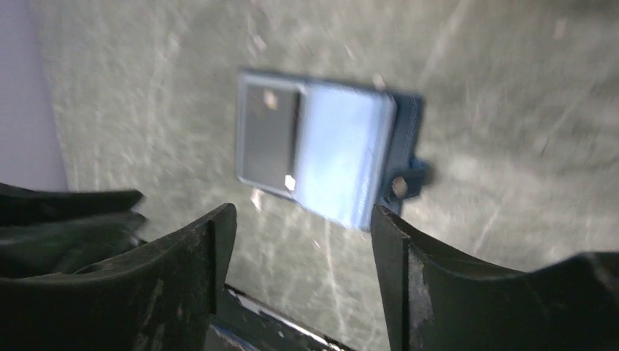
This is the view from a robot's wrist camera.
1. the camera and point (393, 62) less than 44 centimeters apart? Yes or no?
Yes
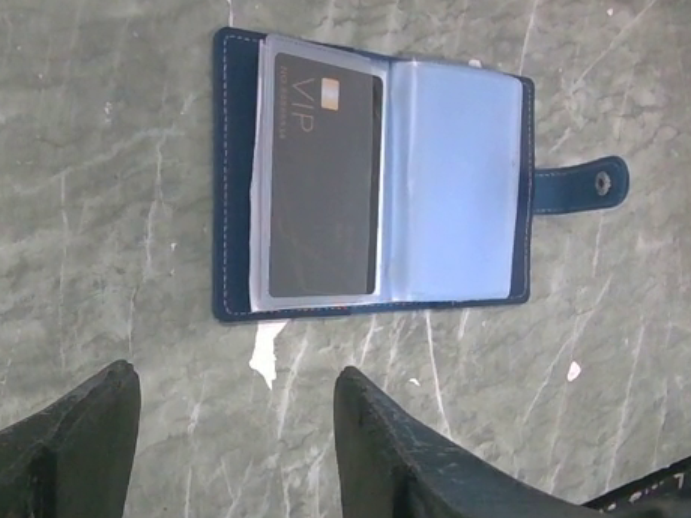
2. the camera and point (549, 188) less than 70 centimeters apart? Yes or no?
Yes
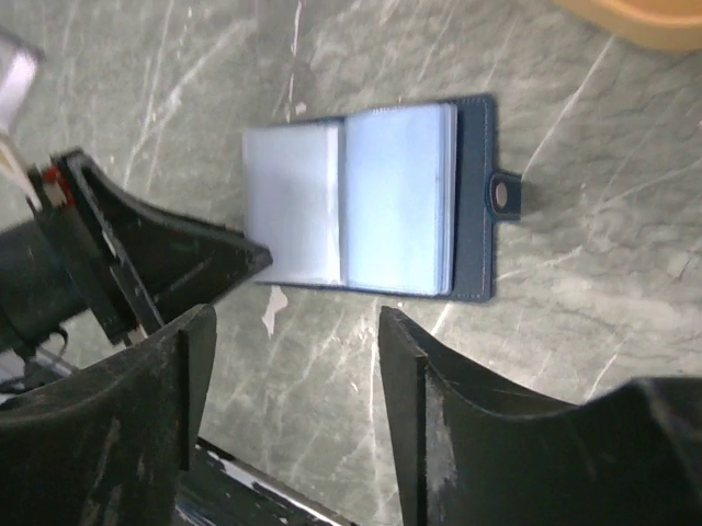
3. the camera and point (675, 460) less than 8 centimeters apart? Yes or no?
Yes
